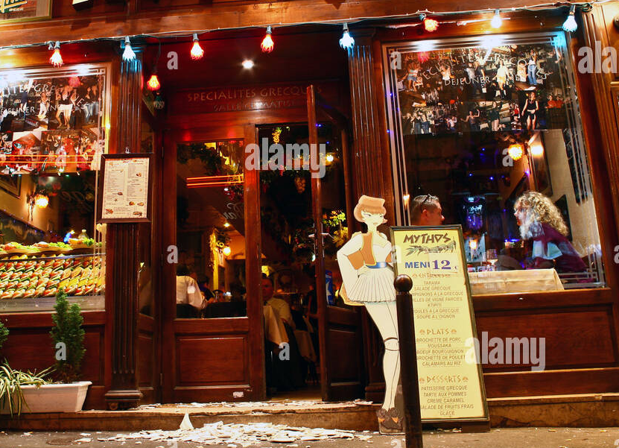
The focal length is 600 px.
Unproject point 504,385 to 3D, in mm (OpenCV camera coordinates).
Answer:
(1783, 1475, 5669)

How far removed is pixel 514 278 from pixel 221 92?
411 centimetres

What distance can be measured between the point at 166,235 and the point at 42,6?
3027 millimetres

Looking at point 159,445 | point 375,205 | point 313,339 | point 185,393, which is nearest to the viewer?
point 159,445

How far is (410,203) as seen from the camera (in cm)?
623

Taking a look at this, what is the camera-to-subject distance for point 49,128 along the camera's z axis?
264 inches

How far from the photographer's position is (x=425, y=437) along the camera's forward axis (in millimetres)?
4833

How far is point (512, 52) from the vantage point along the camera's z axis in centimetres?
655

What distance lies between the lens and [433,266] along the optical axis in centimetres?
525

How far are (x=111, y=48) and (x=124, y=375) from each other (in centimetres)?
354

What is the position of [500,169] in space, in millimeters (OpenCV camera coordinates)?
(2127, -613, 6788)

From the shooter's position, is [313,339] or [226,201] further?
[313,339]

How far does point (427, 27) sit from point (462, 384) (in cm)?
363

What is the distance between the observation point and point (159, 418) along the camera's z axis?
17.6 ft

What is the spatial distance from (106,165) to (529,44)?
15.6 ft

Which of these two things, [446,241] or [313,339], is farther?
[313,339]

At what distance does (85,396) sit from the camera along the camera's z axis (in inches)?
229

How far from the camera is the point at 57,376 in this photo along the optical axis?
19.1 feet

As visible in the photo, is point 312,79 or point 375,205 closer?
point 375,205

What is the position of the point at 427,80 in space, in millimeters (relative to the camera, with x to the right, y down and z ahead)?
(1293, -1568, 6564)

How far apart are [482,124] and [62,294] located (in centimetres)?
477

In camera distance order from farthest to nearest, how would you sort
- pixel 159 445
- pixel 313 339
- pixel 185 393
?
1. pixel 313 339
2. pixel 185 393
3. pixel 159 445

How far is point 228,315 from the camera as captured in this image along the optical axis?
7.04 metres
